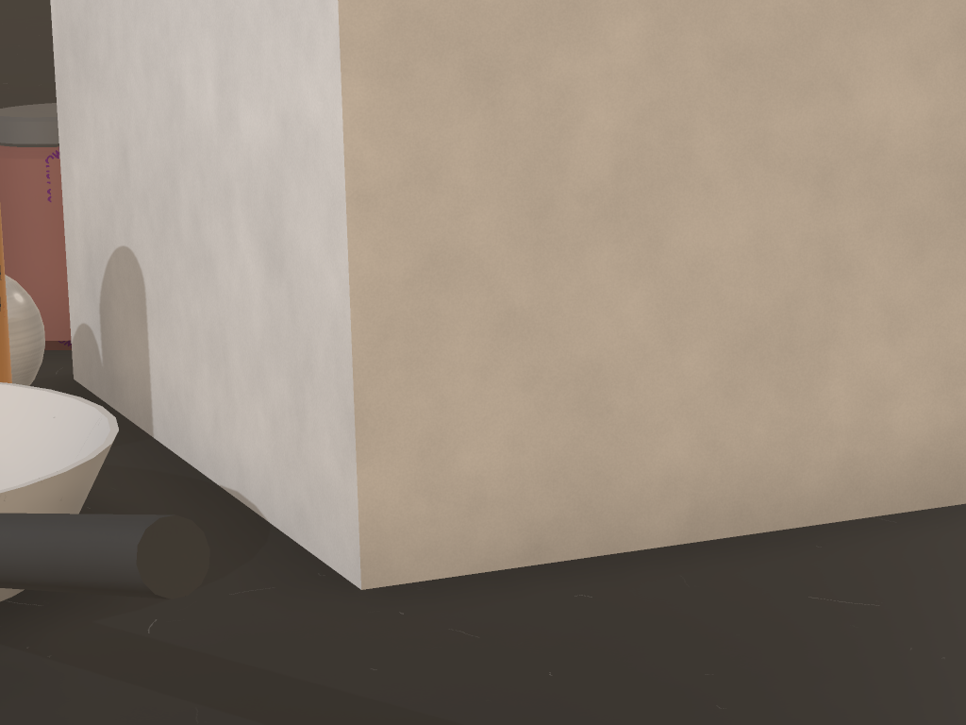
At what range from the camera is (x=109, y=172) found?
3.749 ft

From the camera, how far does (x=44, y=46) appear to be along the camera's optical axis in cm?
331.2

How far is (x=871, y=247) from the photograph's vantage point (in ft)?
3.077

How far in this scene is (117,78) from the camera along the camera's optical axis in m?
1.114

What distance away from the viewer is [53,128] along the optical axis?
1294 millimetres

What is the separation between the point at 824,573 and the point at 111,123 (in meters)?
0.406

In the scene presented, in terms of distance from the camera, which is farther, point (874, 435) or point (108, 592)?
point (874, 435)

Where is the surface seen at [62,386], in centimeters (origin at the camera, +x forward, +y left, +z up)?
(123.1, 19.7, -1.1)

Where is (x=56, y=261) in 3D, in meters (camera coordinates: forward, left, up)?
(1.304, 0.211, 0.050)

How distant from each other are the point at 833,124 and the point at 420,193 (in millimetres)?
156

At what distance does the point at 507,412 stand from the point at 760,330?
9.9cm

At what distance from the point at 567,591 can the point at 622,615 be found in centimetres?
3.4

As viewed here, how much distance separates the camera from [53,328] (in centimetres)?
131.1

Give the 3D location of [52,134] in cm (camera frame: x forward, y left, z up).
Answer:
(129.5, 21.2, 11.2)

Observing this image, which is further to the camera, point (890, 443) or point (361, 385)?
point (890, 443)

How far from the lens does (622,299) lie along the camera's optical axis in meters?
0.903

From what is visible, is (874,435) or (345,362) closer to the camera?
(345,362)

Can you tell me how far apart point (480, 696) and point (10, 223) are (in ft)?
1.995

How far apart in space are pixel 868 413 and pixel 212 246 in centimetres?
25.7

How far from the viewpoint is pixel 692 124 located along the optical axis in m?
0.902

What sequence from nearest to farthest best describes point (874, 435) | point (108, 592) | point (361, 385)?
point (108, 592) < point (361, 385) < point (874, 435)

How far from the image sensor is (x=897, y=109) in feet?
3.058

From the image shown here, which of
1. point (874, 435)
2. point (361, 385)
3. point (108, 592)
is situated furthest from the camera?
point (874, 435)
